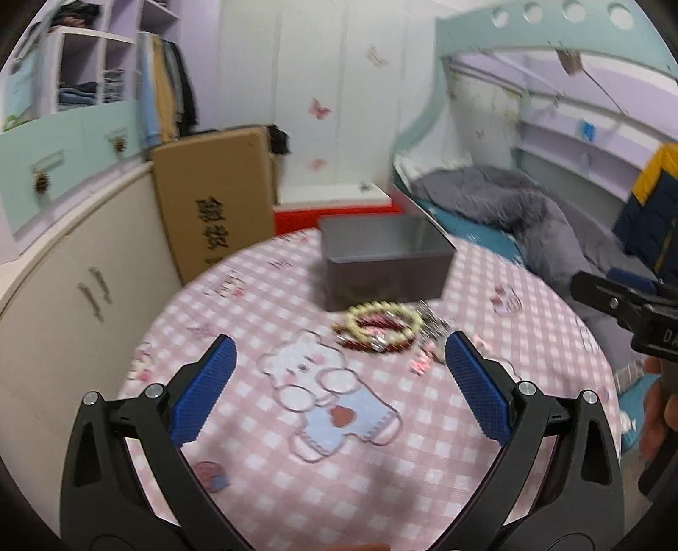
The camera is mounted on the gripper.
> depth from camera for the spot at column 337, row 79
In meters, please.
It's 1.288 meters away.
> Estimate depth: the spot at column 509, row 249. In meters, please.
Its depth is about 0.979 meters.
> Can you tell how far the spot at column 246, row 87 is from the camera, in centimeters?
About 120.1 centimeters from the camera.
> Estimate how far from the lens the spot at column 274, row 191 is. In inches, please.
51.4 inches or so.
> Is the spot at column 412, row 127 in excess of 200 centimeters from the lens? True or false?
False.
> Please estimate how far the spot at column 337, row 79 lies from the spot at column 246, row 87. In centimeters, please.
The distance is about 53.7 centimeters.
